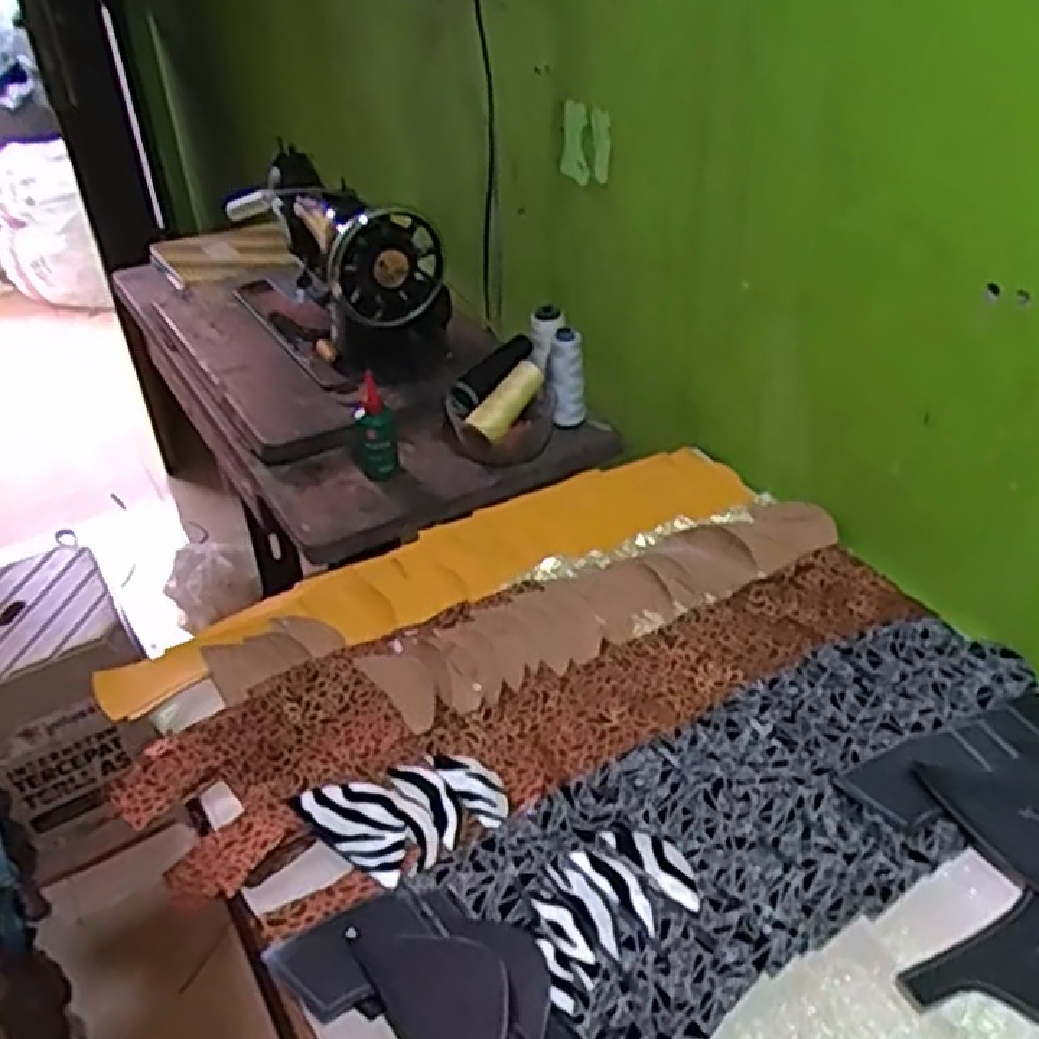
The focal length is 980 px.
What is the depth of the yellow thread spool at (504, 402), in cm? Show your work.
Opposite edges: (538, 366), (473, 433)
Real size ≈ 10.4 cm
Apparent size = sqrt((538 - 473)^2 + (433 - 366)^2) = 93 px
Depth = focal length * real size / apparent size = 980 * 10.4 / 93 = 109.6 cm
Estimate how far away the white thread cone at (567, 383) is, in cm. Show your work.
Opposite edges: (562, 326), (570, 428)
Real size ≈ 11.7 cm
Apparent size = sqrt((570 - 562)^2 + (428 - 326)^2) = 102 px
Depth = focal length * real size / apparent size = 980 * 11.7 / 102 = 112.4 cm
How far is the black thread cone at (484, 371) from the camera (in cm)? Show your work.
Opposite edges: (451, 408), (527, 335)
Real size ≈ 11.8 cm
Apparent size = sqrt((527 - 451)^2 + (408 - 335)^2) = 105 px
Depth = focal length * real size / apparent size = 980 * 11.8 / 105 = 110.1 cm
